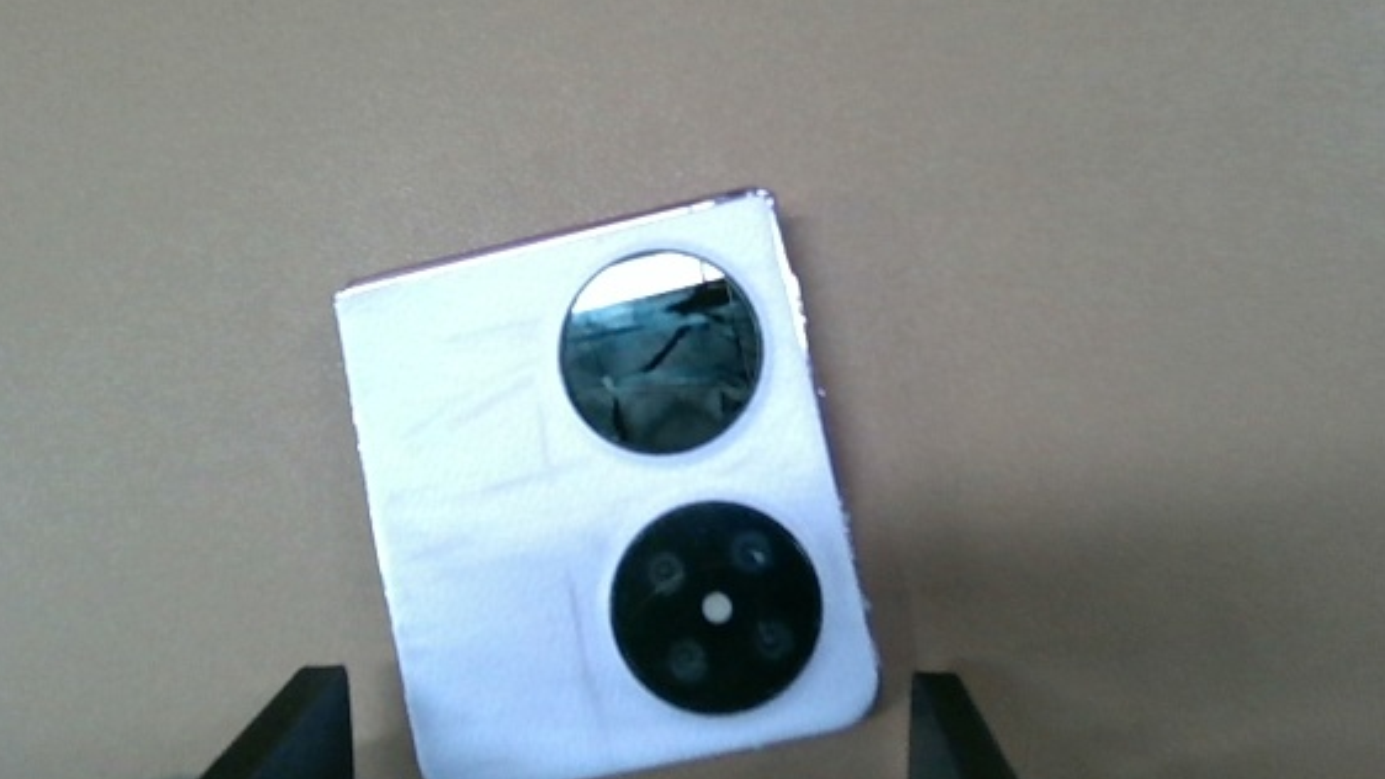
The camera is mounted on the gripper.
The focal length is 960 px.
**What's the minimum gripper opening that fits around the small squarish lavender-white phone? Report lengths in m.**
Maybe 0.072 meters.

